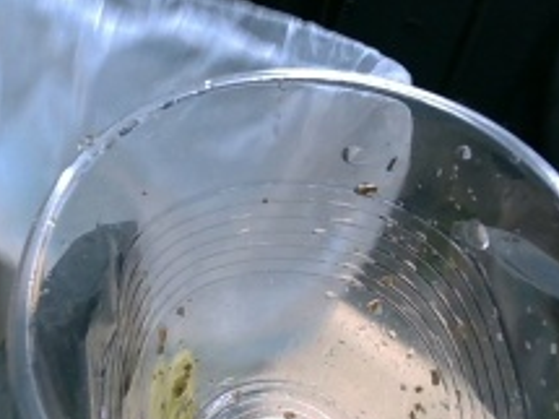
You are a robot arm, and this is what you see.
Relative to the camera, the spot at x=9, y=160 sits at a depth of 22.2 centimetres.
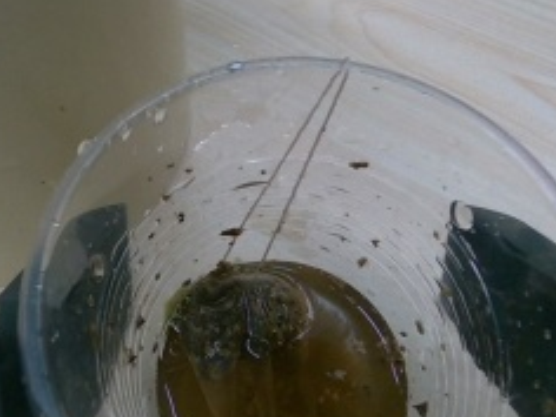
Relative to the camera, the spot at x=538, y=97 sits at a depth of 20.8 centimetres.
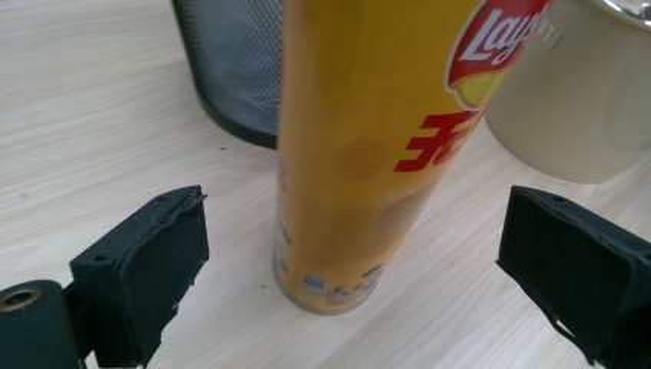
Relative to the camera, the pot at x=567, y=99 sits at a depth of 25.2 centimetres.
